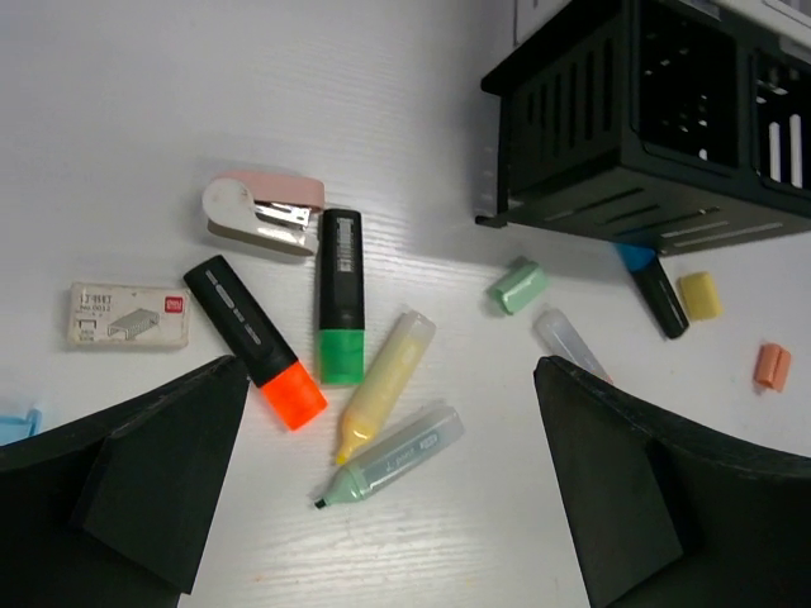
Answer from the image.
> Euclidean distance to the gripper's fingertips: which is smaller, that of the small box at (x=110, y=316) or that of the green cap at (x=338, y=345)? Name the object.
green cap
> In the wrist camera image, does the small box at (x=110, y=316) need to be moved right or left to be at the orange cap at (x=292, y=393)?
right
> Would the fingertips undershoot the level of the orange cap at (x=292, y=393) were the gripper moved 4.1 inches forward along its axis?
no
